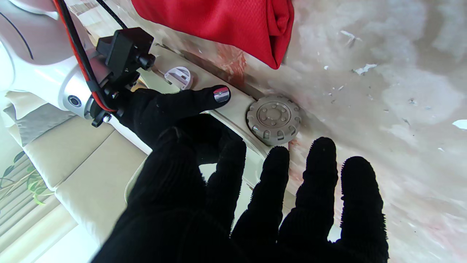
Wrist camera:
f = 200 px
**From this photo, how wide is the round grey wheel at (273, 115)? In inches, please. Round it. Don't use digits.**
two inches

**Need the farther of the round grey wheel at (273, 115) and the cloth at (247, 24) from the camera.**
the round grey wheel

